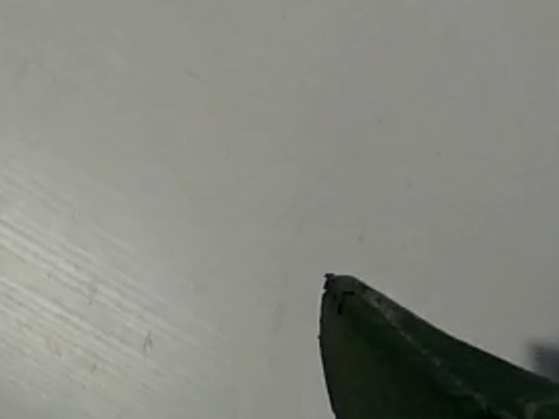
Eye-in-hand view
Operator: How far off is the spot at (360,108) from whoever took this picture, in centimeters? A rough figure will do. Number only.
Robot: 40
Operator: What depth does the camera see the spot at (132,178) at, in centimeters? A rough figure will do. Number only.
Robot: 33
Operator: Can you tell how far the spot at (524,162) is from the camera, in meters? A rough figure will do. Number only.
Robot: 0.45
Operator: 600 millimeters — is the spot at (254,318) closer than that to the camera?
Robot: yes
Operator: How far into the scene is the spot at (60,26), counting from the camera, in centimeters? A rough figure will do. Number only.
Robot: 33
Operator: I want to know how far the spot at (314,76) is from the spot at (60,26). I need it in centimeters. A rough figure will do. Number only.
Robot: 13
